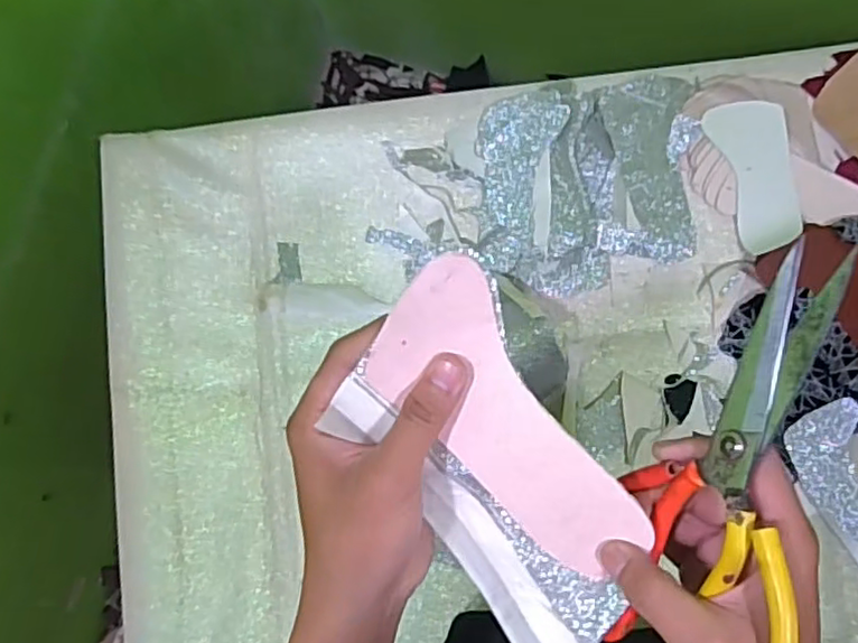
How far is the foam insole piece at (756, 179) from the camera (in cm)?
69.8
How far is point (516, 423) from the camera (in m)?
0.310
